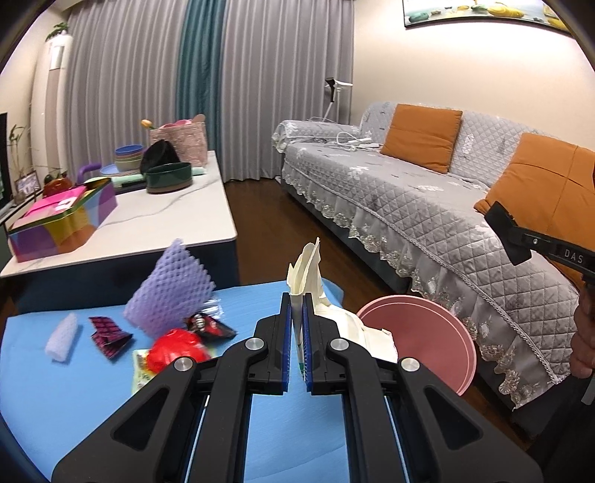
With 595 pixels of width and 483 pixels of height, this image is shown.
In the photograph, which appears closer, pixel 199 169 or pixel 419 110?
pixel 199 169

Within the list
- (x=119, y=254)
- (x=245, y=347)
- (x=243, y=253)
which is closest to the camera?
(x=245, y=347)

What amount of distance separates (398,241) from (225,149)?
177.9cm

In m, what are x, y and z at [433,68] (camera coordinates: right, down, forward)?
(0.924, -1.180, 1.007)

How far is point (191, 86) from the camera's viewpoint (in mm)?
1464

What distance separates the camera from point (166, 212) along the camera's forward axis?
40.8 centimetres

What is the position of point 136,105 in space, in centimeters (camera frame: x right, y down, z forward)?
(-141.4, -119.7, 135.7)

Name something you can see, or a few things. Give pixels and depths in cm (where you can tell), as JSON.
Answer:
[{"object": "curtains", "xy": [260, 74], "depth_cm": 165.6}, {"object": "purple foam net", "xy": [167, 293]}]

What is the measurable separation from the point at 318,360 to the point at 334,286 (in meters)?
0.450

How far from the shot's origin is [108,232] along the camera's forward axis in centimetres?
32.4

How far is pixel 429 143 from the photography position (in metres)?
1.047

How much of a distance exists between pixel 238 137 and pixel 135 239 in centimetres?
188.6

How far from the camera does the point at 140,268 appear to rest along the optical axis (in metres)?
0.289

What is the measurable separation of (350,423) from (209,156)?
122.2 centimetres

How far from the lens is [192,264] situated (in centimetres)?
30.0

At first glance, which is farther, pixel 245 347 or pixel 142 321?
pixel 142 321

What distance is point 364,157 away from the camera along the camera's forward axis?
3.789 ft

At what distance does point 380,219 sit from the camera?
30.12 inches
